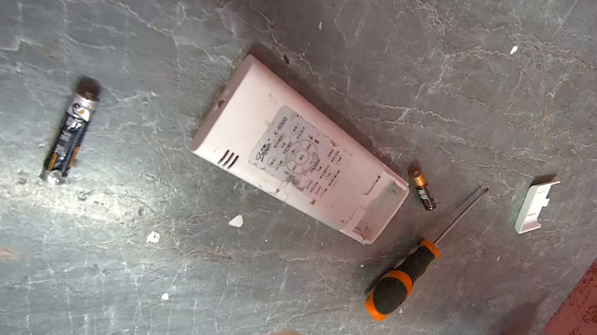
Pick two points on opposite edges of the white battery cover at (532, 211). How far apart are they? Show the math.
True size ≈ 5.7 cm
Opposite edges: (524, 233), (544, 183)
Size in the image = √((544 - 524)² + (233 - 183)²) = 54 px
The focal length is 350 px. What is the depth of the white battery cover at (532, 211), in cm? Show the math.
Depth = focal length · true size / size in the image = 350 · 5.7 / 54 = 36.9 cm
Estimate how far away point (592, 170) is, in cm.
41.4
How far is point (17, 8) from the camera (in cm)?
13.5
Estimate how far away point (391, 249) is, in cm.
30.3
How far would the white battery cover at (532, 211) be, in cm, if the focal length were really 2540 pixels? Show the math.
Depth = focal length · true size / size in the image = 2540 · 5.7 / 54 = 268.1 cm
